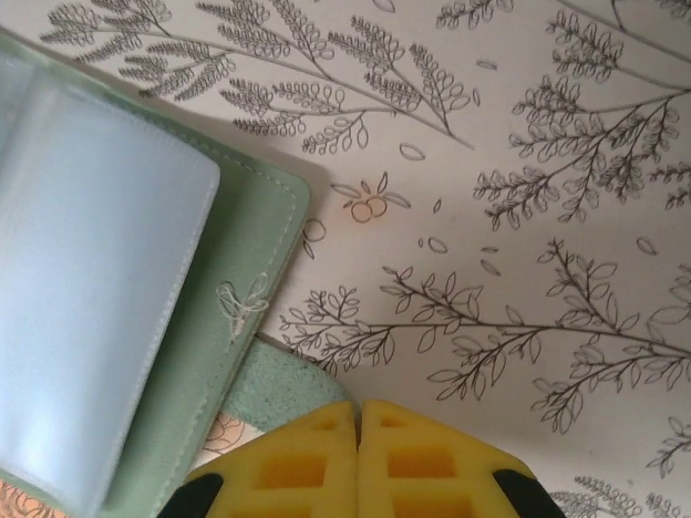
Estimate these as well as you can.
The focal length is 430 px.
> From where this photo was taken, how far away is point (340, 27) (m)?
Around 0.104 metres.
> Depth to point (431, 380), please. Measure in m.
Around 0.109 metres.
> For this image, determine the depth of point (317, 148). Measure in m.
Around 0.107 metres.
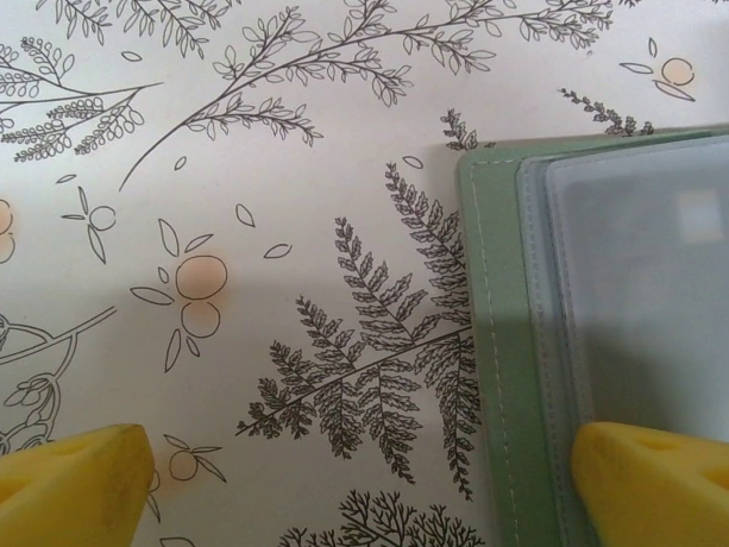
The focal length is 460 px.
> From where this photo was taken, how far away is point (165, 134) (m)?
Around 0.118 metres.
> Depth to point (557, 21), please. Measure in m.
Around 0.115 metres.
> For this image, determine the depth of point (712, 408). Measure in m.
Around 0.091 metres.
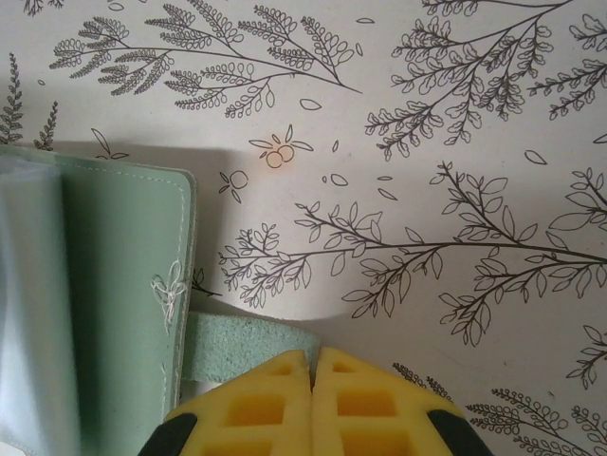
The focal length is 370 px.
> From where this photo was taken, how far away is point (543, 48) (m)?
Around 0.092 metres.
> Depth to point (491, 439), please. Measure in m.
Around 0.096 metres.
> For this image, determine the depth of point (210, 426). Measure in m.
Around 0.060 metres.
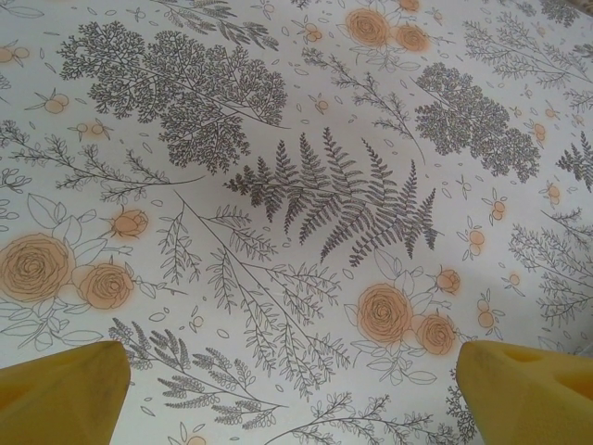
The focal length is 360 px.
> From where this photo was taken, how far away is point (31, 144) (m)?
Around 0.222 metres.
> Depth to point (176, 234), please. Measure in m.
Around 0.228 metres.
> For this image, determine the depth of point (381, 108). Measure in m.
Around 0.289 metres.
